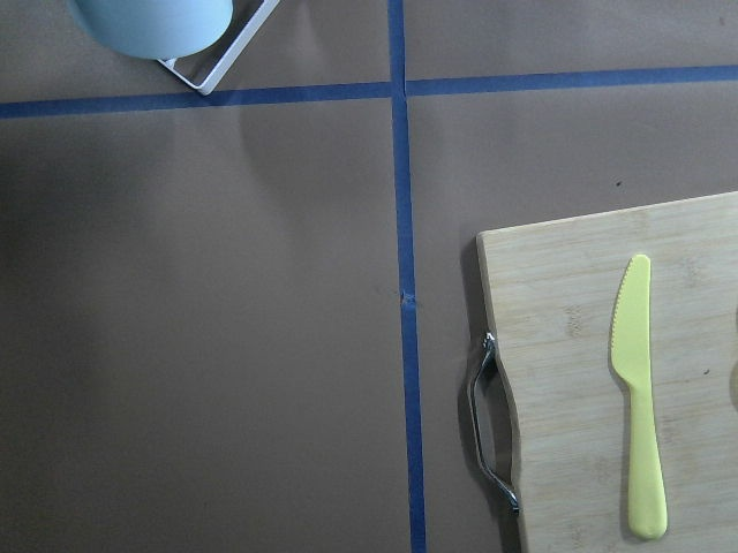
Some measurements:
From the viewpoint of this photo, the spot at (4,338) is 34 cm away.
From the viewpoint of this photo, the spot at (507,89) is 34 cm away.
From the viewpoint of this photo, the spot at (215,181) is 34 cm away.
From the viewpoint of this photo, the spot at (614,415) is 33 cm away.
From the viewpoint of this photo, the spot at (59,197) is 34 cm away.
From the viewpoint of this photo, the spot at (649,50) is 34 cm away.
